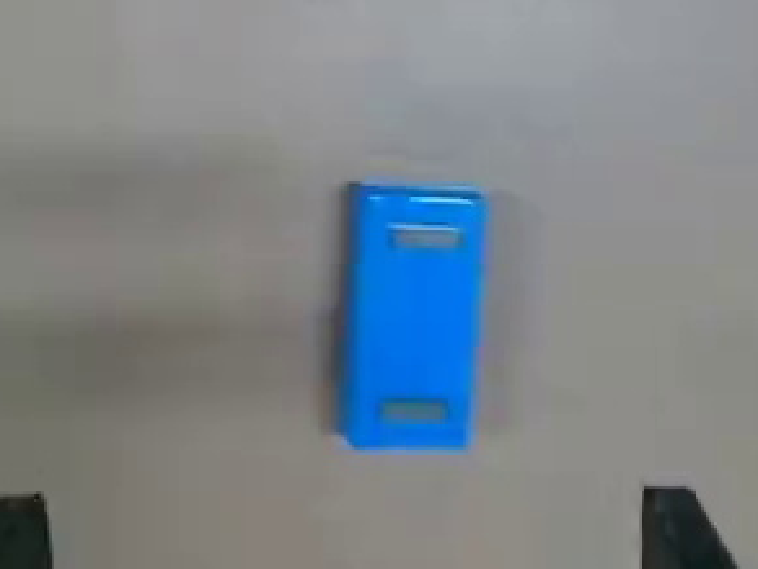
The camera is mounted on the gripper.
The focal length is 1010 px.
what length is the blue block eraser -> 10.7 cm
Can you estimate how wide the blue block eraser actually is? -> 5.5 cm
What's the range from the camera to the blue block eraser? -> 40.7 cm
